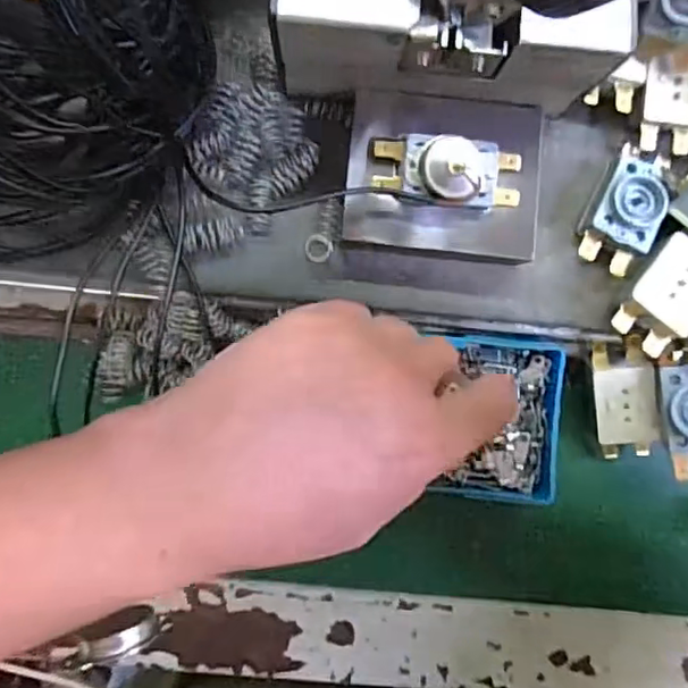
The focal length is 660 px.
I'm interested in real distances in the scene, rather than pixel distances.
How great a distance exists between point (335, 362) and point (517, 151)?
12.3cm

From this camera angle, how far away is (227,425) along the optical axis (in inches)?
8.46

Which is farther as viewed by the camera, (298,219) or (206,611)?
(206,611)

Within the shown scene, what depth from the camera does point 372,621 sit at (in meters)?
0.330

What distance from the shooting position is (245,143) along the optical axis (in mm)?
279

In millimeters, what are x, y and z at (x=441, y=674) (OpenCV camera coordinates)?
(44, 145, 333)

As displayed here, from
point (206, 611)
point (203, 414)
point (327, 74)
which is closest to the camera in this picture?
point (203, 414)

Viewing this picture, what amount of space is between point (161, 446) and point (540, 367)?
18.1 centimetres

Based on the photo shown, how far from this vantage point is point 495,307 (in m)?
0.297

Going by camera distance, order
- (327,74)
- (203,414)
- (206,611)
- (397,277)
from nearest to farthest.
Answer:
(203,414) < (327,74) < (397,277) < (206,611)

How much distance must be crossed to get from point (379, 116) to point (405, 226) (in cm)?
4.8

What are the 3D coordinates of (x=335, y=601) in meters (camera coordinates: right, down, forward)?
(-0.004, 0.113, 0.330)

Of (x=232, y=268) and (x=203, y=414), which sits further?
(x=232, y=268)

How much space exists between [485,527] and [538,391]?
0.245 ft

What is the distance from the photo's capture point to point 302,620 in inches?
12.94

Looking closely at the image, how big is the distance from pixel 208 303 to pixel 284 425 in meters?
0.094

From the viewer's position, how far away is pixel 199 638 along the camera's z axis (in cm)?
32.9

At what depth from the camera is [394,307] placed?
0.975 feet

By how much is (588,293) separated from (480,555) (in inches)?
5.39

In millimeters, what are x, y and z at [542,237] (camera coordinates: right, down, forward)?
(90, -51, 294)

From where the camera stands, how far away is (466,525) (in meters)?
0.341

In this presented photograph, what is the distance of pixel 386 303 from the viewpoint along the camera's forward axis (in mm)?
296
